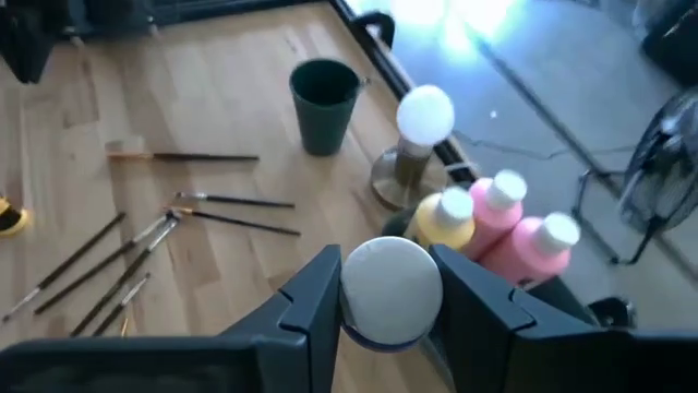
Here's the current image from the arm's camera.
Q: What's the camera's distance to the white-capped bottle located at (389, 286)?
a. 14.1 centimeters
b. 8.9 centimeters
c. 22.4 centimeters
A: b
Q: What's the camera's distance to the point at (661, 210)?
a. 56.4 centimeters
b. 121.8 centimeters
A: b
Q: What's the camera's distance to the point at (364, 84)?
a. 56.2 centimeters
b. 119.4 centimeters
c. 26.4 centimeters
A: a
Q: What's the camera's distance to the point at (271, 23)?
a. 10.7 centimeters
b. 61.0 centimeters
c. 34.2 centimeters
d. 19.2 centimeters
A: b
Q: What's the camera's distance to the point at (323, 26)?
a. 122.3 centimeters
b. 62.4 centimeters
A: b
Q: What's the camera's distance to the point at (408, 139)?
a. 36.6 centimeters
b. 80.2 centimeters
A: a
